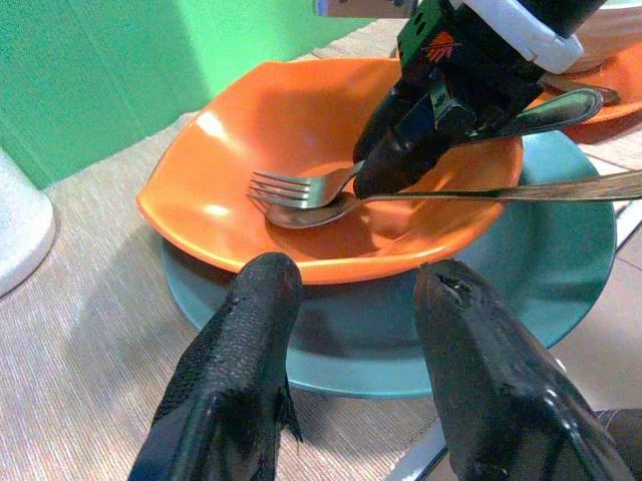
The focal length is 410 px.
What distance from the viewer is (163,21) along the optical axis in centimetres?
31.9

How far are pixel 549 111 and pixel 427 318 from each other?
0.12 meters

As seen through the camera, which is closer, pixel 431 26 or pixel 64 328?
pixel 431 26

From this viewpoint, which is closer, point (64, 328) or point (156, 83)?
point (64, 328)

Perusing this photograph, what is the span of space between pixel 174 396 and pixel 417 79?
149 mm

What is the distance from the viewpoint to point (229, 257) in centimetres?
16.2

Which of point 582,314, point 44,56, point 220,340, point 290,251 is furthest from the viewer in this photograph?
point 44,56

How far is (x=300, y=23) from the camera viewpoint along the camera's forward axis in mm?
403

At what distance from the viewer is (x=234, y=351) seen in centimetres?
6.3

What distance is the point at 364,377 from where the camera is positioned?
0.15m

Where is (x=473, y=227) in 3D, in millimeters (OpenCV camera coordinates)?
(56, -6, 152)

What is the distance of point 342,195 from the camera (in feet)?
0.73

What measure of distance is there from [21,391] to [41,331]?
1.38 inches

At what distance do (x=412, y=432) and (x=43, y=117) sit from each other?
12.66 inches

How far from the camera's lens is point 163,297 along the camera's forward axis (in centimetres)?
23.0

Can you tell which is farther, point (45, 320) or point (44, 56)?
point (44, 56)

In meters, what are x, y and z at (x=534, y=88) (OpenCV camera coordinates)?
(0.077, -0.057, 0.148)

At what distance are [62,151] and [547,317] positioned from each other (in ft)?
1.13

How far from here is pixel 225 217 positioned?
0.22 m

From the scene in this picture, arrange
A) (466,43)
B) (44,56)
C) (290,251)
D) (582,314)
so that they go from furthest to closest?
(44,56) > (290,251) > (582,314) > (466,43)

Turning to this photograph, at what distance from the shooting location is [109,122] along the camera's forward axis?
329 millimetres

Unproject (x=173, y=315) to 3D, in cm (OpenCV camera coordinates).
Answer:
(-8.0, 3.9, 22.0)
